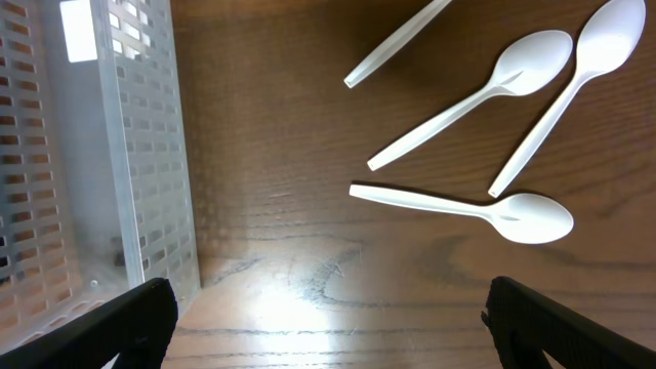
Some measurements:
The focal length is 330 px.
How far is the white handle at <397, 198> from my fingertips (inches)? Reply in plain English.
It's 6.5 in.
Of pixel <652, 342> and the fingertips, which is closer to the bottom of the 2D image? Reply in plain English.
Pixel <652, 342> is closer to the bottom edge than the fingertips.
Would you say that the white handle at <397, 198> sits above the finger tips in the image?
Yes.
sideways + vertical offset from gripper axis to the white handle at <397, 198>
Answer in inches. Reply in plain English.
Move the gripper 2.1 in right and 1.7 in down.
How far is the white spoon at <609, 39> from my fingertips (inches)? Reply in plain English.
It's 10.8 in.
